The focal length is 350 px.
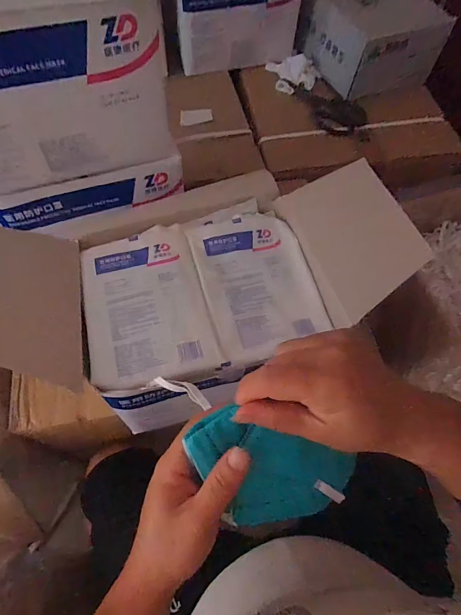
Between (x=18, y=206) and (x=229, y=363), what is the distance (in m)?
0.34

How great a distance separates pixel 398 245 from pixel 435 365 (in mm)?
313

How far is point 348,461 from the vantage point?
270mm

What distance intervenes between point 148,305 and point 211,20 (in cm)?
75.7

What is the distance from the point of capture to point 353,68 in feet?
2.57

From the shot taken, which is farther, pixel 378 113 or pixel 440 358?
pixel 378 113

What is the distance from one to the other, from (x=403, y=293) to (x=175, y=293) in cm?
44.8

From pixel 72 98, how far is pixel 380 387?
0.39 m

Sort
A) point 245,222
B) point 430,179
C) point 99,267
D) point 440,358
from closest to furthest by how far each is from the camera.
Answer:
point 99,267 < point 245,222 < point 440,358 < point 430,179

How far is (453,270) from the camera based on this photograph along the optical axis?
2.345ft

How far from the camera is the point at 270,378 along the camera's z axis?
0.21 metres

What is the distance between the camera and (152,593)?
209 mm

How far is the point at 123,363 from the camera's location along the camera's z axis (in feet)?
1.10

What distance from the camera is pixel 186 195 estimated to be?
1.747 feet

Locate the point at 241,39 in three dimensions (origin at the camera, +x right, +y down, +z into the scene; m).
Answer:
(0.021, -0.608, 0.850)

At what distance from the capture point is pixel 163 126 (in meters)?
0.44

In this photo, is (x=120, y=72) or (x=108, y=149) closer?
(x=120, y=72)

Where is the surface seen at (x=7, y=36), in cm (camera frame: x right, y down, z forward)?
(-19.2, -23.0, 30.5)

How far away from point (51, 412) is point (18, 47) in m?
0.41

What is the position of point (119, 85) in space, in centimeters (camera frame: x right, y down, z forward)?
(-11.5, -22.6, 36.9)

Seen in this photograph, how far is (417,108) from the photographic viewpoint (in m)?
0.85

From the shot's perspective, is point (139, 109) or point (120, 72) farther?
point (139, 109)

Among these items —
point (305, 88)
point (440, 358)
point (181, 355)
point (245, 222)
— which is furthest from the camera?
point (305, 88)
